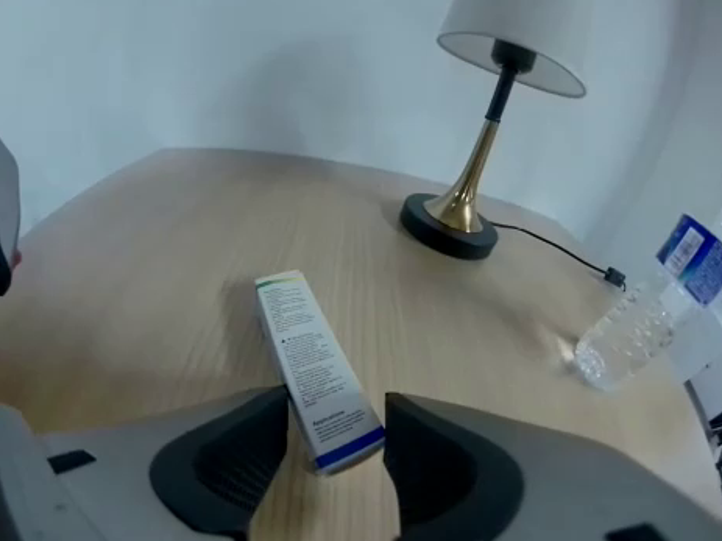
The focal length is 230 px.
- Please work out how wide the box at (312, 357) is. Answer in inches. A rough figure will do. Number only.
= 1
